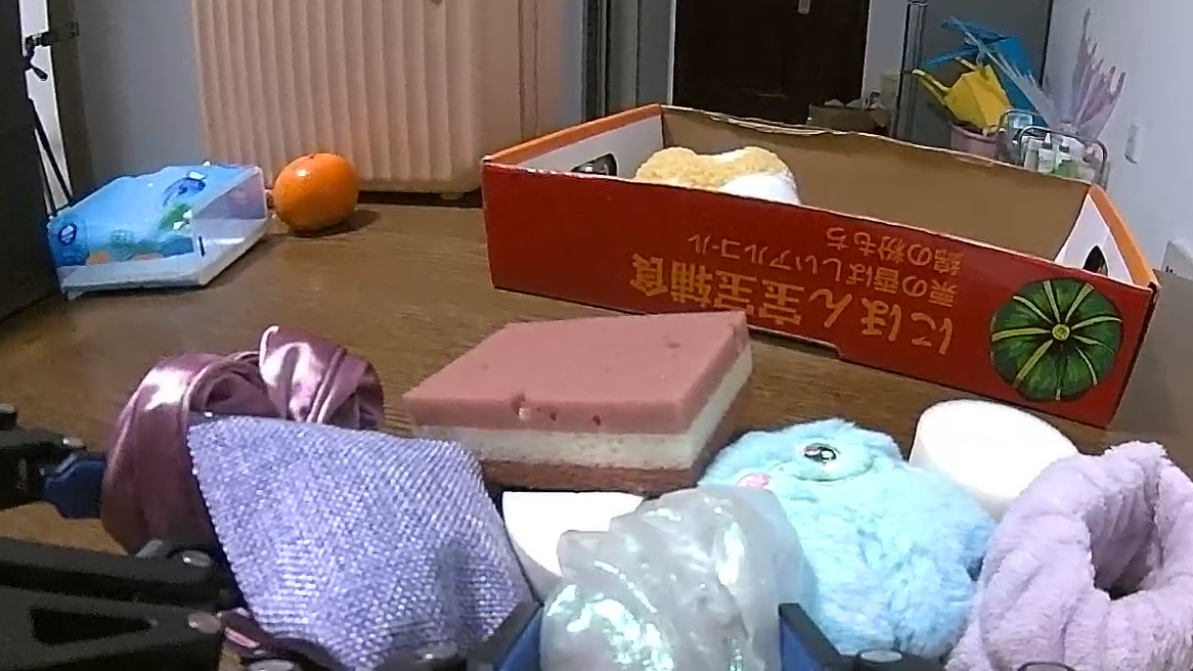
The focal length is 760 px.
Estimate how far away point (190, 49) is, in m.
2.747
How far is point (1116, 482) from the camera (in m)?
0.180
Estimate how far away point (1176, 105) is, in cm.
121.4
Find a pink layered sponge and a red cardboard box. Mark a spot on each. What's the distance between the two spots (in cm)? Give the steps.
Pink layered sponge: at (586, 402), depth ≈ 21.8 cm
Red cardboard box: at (951, 268), depth ≈ 29.8 cm
Offset across the image ≈ 15.5 cm
Depth offset = 29.8 - 21.8 = 8.0 cm
Distance = sqrt(offset across the image^2 + depth offset^2) = sqrt(15.5^2 + 8.0^2) = 17.4 cm
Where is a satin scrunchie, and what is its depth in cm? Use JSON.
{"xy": [308, 379], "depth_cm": 21.2}
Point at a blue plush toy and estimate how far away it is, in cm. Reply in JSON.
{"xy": [893, 541], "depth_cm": 19.0}
